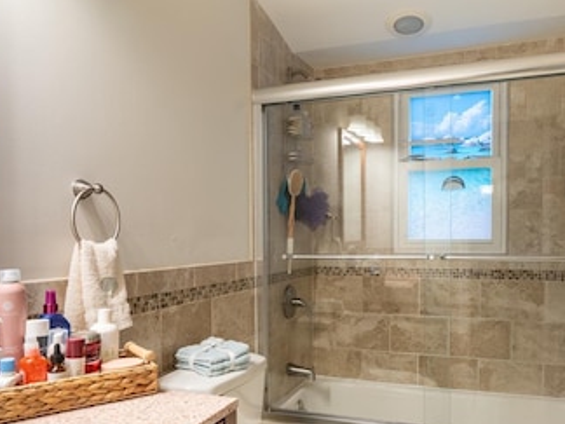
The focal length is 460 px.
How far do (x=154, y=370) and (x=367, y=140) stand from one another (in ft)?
5.45

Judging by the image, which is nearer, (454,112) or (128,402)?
(128,402)

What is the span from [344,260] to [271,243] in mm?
486

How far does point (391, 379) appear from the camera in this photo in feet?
7.90

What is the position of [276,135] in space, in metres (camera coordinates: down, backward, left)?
(-0.36, -2.33, 0.02)

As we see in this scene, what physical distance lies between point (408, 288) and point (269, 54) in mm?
1407

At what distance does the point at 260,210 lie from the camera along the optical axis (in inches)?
87.7

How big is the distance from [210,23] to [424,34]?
1100 mm

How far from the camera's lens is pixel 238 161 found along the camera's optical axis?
211 cm

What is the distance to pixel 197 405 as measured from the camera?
981mm

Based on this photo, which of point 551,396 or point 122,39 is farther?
point 551,396

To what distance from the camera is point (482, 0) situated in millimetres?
2130

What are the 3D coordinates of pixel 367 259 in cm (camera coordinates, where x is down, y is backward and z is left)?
(27, -249, -47)

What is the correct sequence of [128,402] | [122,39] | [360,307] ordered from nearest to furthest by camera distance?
[128,402] → [122,39] → [360,307]

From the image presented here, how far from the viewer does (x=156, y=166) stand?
1.61 metres

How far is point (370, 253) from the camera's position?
247 cm

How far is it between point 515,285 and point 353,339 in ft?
2.98

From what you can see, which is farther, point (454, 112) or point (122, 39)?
point (454, 112)

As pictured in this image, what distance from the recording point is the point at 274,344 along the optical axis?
2255mm

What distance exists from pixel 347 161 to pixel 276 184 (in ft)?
1.36

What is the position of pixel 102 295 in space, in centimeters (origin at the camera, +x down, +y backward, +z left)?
(23, -126, 48)

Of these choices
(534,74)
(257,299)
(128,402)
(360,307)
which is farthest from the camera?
(360,307)

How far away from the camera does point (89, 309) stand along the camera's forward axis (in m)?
1.22
